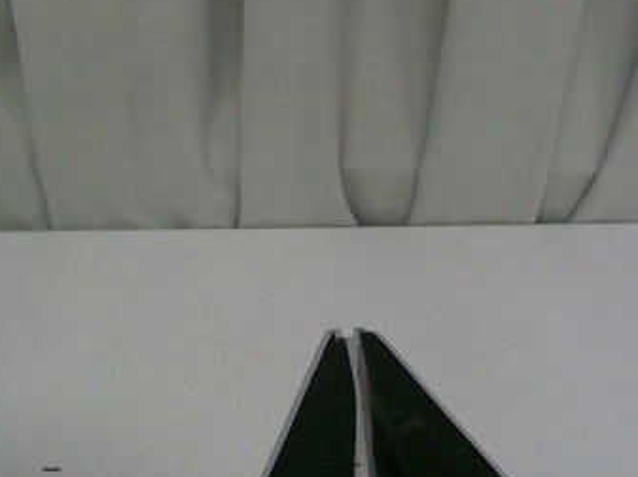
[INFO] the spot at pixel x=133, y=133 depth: 0.517 meters
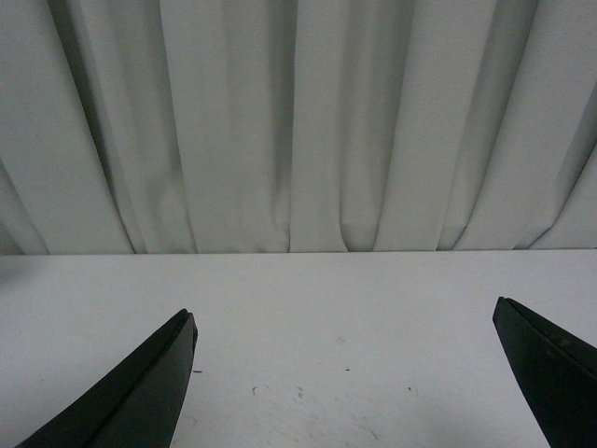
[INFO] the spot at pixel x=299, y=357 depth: 0.416 meters
